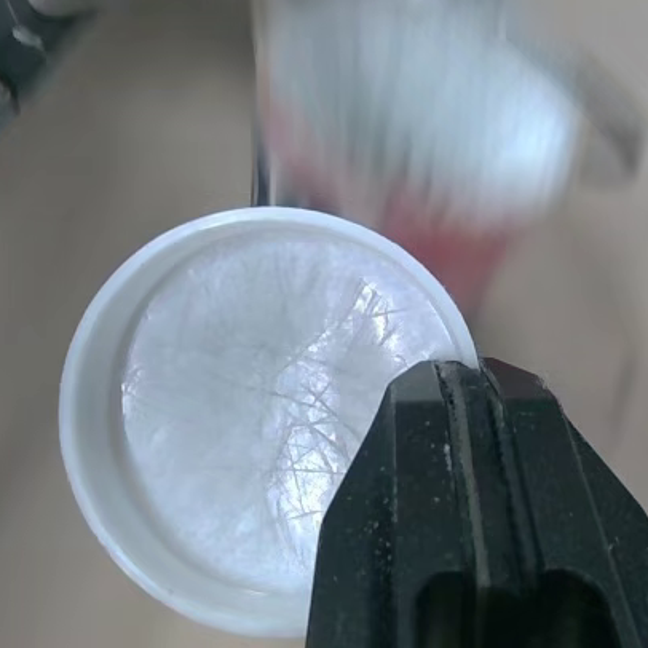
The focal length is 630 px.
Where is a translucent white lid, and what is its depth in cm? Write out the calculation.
Pixel: (267, 415)
Opposite edges: (127, 577), (353, 223)
Size in the image = sqrt((353 - 127)**2 + (577 - 223)**2) = 420 px
Real size ~ 6.7 cm
Depth = focal length * real size / size in the image = 630 * 6.7 / 420 = 10.1 cm
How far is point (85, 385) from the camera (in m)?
0.10
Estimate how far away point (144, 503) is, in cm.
10.4
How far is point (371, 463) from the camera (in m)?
0.07
